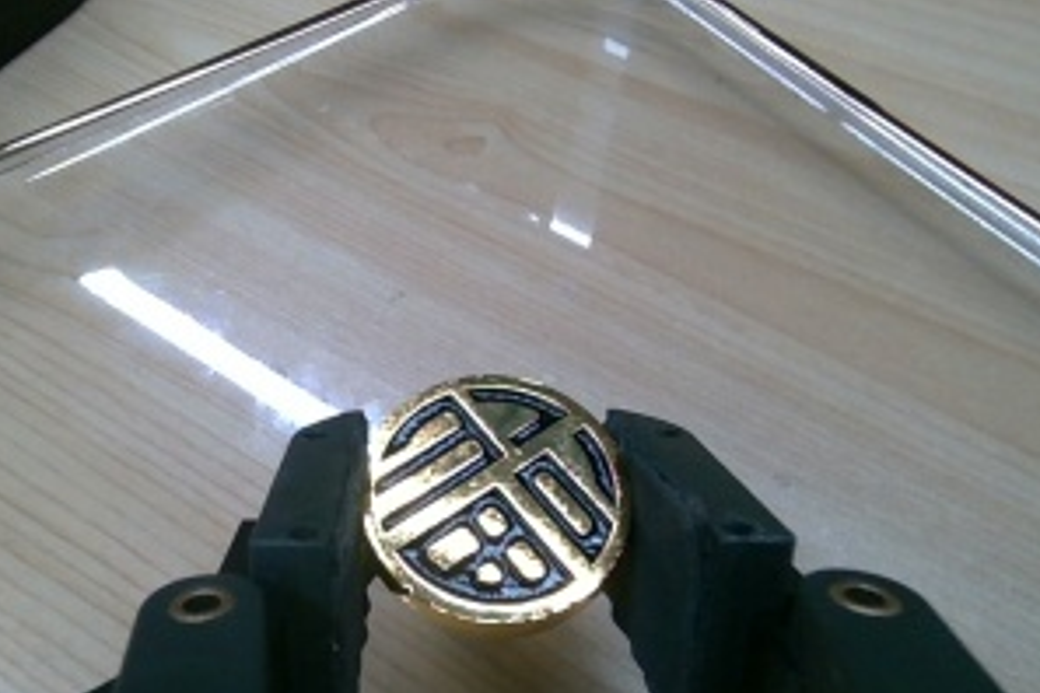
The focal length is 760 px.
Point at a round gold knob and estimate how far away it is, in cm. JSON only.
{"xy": [495, 519], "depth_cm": 8.5}
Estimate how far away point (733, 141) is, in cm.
17.1
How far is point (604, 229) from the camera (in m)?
0.161
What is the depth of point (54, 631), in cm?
12.6
